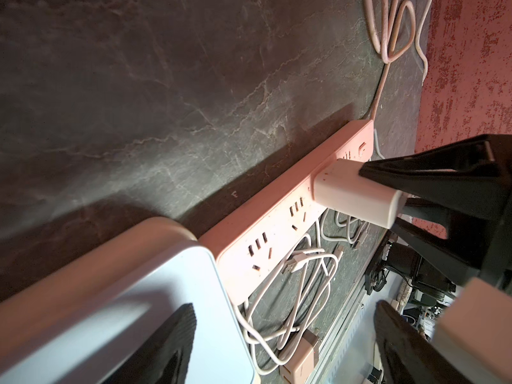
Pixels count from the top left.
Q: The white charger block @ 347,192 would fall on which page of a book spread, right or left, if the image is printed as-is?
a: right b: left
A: a
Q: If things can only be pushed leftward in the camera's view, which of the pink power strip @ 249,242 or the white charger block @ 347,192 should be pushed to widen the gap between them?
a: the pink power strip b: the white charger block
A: a
